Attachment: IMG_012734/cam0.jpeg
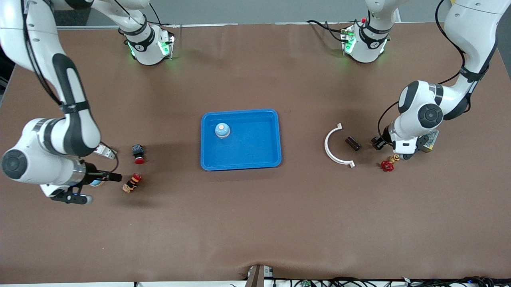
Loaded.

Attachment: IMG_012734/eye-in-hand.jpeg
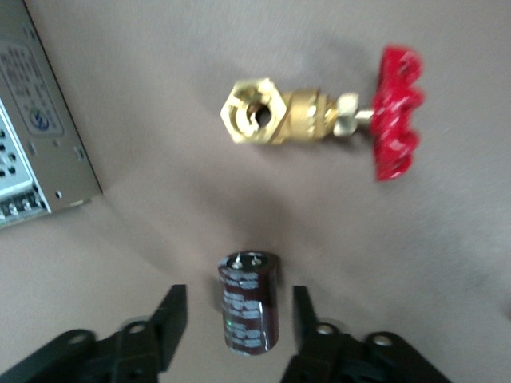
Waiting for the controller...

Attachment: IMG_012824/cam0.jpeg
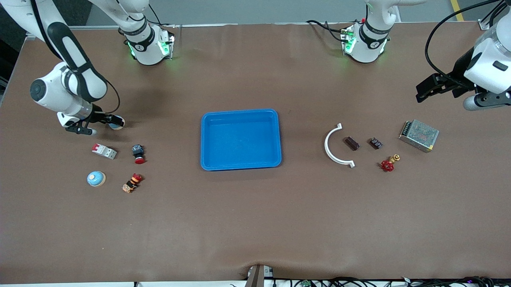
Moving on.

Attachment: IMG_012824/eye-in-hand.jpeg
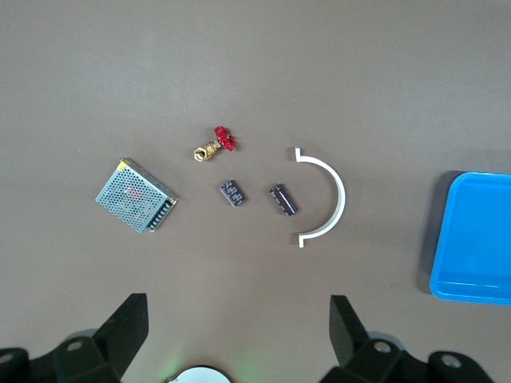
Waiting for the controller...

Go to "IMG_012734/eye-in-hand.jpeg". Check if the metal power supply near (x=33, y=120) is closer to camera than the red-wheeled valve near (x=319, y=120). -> no
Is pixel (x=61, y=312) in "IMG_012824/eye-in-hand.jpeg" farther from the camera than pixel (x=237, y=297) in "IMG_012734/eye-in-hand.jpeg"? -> yes
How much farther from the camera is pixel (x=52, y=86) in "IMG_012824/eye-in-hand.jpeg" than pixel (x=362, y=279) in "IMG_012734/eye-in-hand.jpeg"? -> 16.7 in
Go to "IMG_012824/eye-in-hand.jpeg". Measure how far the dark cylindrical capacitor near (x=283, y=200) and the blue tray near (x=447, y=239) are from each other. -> about 13.8 in
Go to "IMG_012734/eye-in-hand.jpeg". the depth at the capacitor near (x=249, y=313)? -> about 5.8 in
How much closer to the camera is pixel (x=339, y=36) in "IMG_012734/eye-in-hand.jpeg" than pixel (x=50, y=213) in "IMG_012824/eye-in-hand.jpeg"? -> 19.9 in
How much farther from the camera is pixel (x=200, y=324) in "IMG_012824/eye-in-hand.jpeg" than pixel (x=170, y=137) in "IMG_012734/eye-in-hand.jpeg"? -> 20.8 in
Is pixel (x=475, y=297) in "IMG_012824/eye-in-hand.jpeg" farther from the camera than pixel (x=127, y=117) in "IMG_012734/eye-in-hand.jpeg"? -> yes
